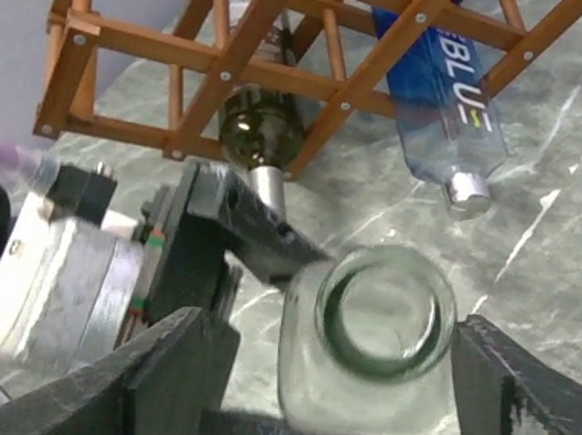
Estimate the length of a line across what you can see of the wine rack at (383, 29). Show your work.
Physical size ≈ 43.6 cm
Opposite edges: (48, 29), (565, 29)
Size in pixels = 565 − 48 = 517 px
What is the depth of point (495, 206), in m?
0.57
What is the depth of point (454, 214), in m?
0.50
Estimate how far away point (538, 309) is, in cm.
52.4
